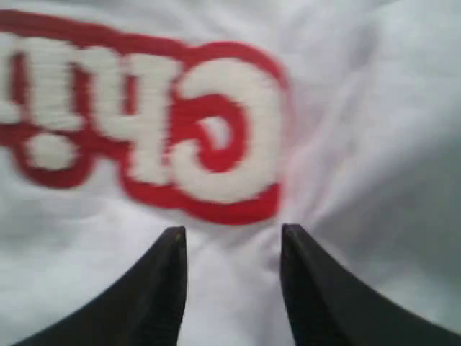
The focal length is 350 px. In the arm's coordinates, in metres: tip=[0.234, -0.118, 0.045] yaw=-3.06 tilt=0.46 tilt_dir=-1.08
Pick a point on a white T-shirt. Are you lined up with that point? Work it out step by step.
White T-shirt: at (333, 127)
Where the gripper would land: (255, 228)
Gap right in the picture ≈ 0.038 m
Gap up in the picture ≈ 0.049 m
Picture right, in the arm's axes = (cos(yaw), sin(yaw)) = (cos(-3.06), sin(-3.06)) = (-0.997, -0.082)
Picture up, in the arm's axes = (-sin(yaw), cos(yaw)) = (0.082, -0.997)
Move = gap right × picture right + gap up × picture up = 0.038 × (-0.997, -0.082) + 0.049 × (0.082, -0.997) = (-0.034, -0.052) m
Goal = tip + move = (0.234, -0.118) + (-0.034, -0.052) = (0.200, -0.170) m
Distance to move = √((-0.034)² + (-0.052)²) = 0.062 m
Lined up (within 0.02 m)? 0.062 ≥ 0.02, so no
